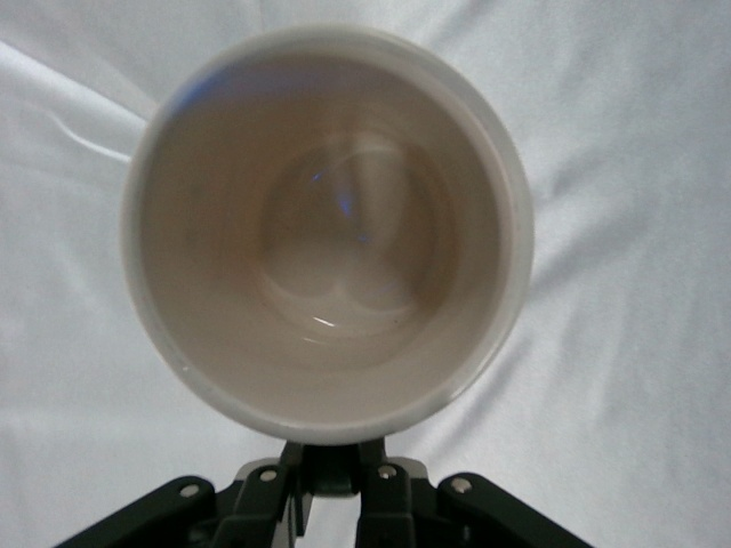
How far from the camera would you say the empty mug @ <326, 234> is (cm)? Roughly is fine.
Approximately 18cm
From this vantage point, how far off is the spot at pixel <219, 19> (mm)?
Approximately 241mm
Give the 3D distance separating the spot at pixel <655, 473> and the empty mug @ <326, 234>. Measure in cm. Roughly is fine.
Approximately 24cm
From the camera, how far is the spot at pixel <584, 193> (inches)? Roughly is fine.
Approximately 10in
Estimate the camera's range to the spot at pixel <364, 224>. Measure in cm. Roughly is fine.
Approximately 18cm
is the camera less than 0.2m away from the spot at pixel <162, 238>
Yes
